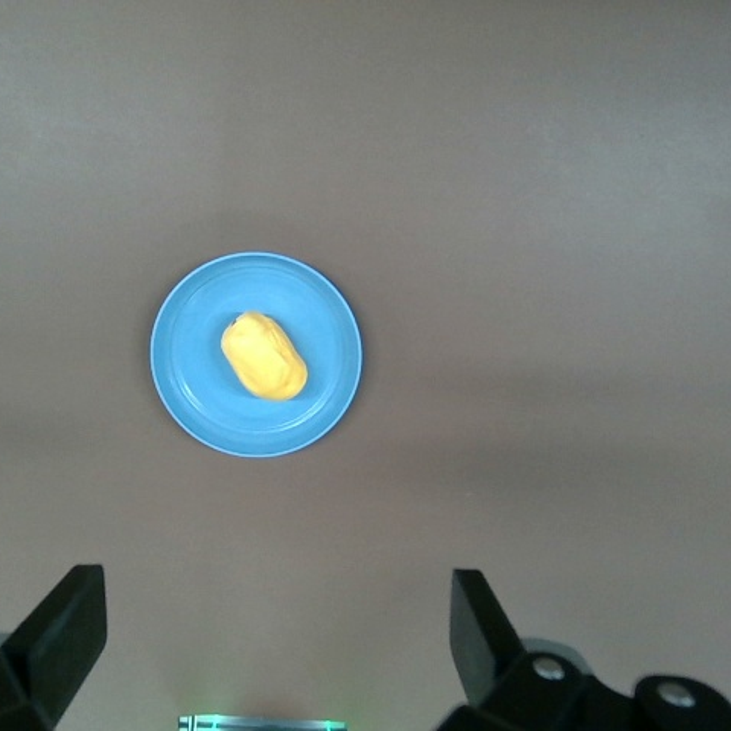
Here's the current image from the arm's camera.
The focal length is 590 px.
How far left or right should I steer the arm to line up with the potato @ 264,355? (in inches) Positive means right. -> -1.5
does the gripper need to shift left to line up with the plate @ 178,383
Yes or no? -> Yes
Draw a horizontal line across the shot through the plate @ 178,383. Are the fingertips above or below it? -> Below
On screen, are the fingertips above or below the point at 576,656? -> Above
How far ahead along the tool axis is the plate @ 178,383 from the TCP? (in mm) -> 412
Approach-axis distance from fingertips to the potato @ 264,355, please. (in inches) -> 14.5
